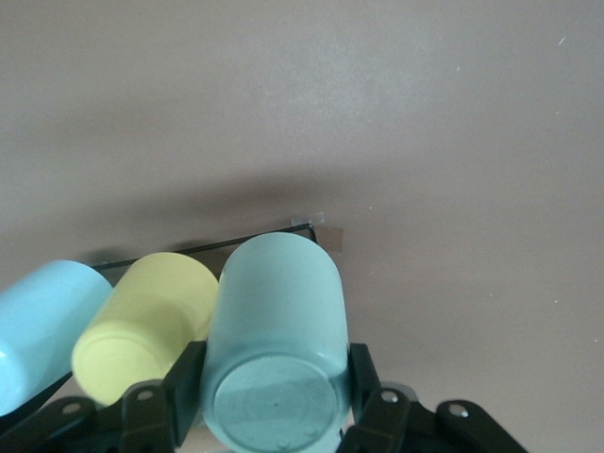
the depth at the pale sage-green cup near (274, 311) in centimeters?
Answer:
14.6 cm
Locate a yellow cup and estimate the distance from the camera (centimeters).
Answer:
(151, 321), 20.5 cm
